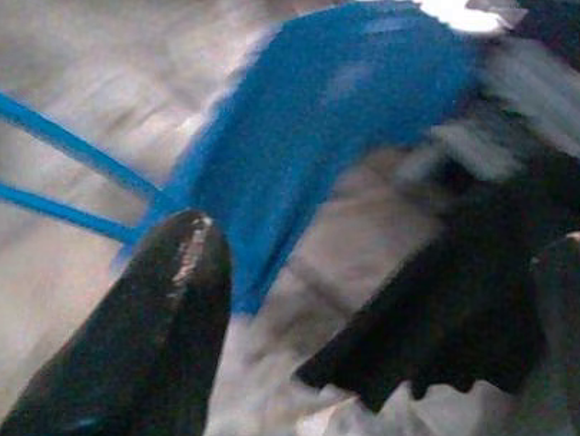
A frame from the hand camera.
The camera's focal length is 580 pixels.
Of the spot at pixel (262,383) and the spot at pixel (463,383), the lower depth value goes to the spot at pixel (463,383).
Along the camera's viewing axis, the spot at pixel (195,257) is 8.3 cm out.
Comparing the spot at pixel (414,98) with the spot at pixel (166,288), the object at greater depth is the spot at pixel (414,98).
